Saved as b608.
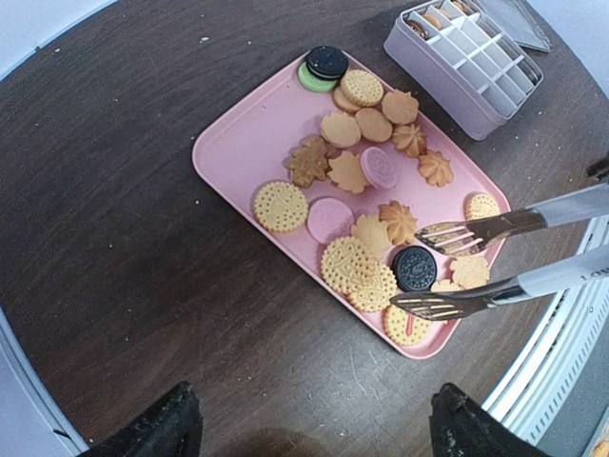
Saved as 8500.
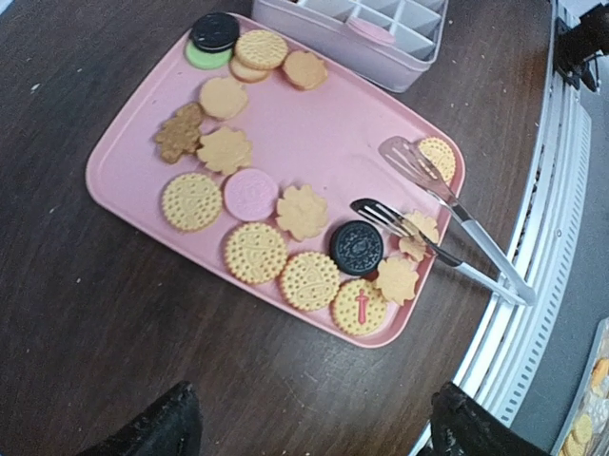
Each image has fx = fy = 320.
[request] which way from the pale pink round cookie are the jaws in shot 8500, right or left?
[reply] Right
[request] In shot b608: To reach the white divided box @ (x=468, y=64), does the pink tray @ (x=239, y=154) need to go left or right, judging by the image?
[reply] Right
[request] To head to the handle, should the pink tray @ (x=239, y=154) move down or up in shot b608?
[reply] Down
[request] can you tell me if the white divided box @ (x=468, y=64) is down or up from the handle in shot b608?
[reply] Up
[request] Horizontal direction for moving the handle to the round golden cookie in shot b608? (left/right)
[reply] Left
